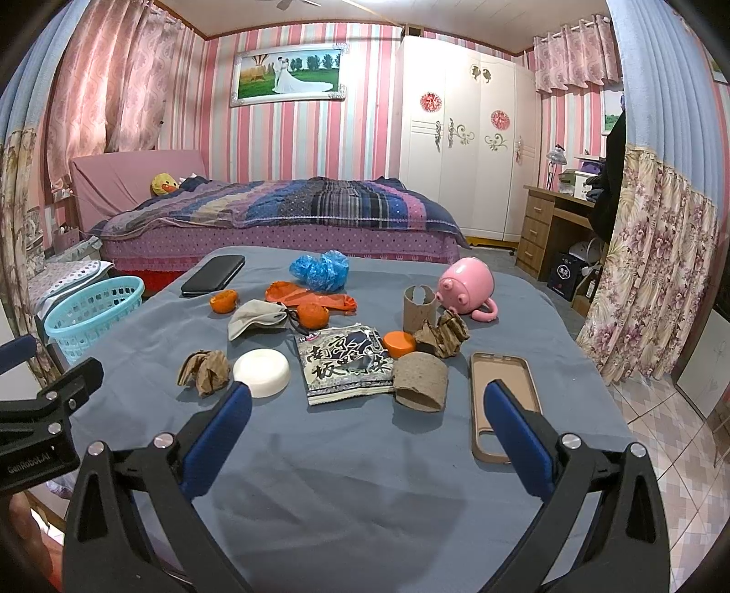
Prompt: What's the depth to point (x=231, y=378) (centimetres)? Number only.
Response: 26.0

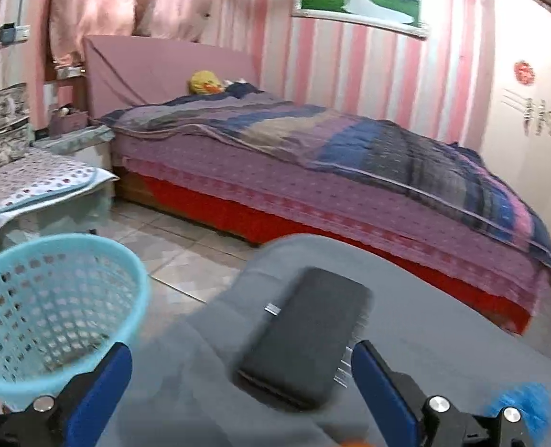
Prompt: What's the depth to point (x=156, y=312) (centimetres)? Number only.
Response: 86.0

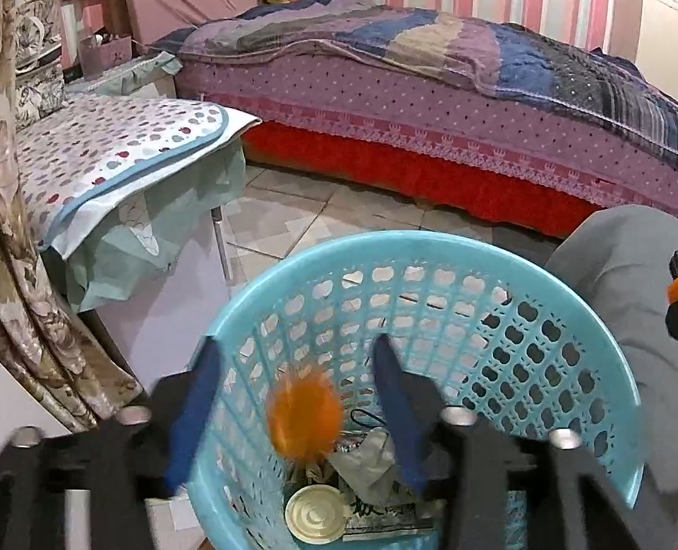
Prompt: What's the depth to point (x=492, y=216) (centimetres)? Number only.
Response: 106.9

